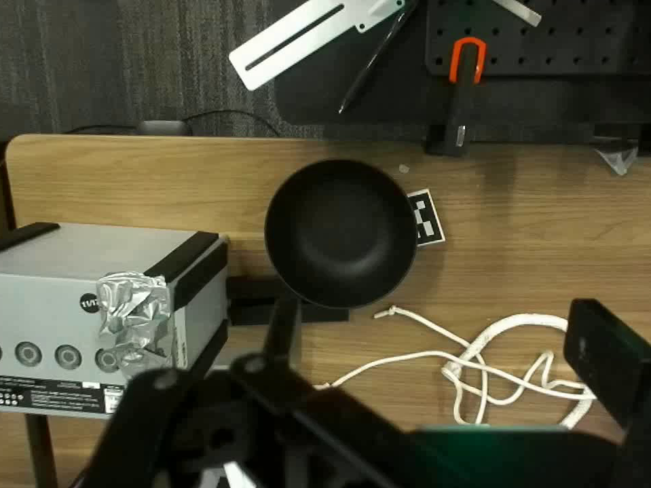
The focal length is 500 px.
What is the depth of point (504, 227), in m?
0.620
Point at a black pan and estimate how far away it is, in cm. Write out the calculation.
Location: (341, 233)
Opposite edges: (265, 234), (416, 234)
Size in the image = 416 − 265 = 151 px
True size ≈ 17.4 cm
Distance = focal length × true size ÷ size in the image = 500 × 17.4 ÷ 151 = 57.6 cm
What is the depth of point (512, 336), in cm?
65.6
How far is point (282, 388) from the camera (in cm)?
10.5
